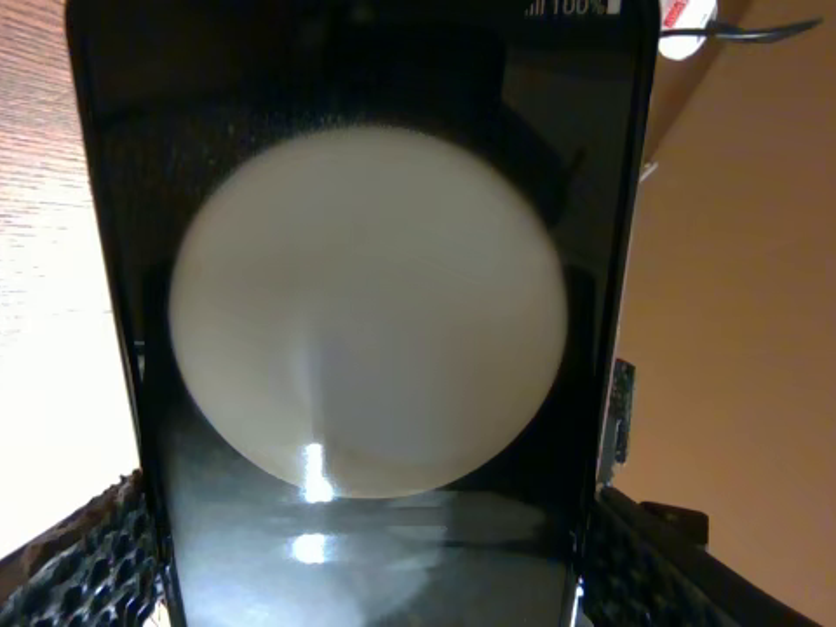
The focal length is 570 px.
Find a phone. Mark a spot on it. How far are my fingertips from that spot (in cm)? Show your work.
Where the fingertips would meet: at (375, 514), depth: about 9.5 cm
Phone: at (215, 79), depth: about 7.8 cm
Forward = object depth - fingertip depth = 7.8 - 9.5 = -1.7 cm
Right of the fingertips: about -2.2 cm
Down from the fingertips: about -6.6 cm
Distance = sqrt(forward^2 + right^2 + down^2) = sqrt((-1.7)^2 + (-2.2)^2 + (-6.6)^2) = 7.2 cm
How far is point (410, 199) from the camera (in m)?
0.082
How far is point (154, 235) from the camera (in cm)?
8.4
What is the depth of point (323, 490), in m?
0.097
